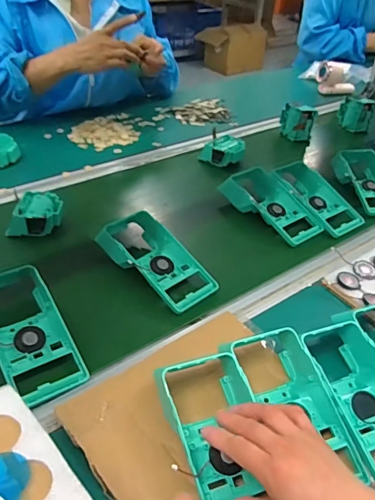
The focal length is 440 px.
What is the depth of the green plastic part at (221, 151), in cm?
92.5
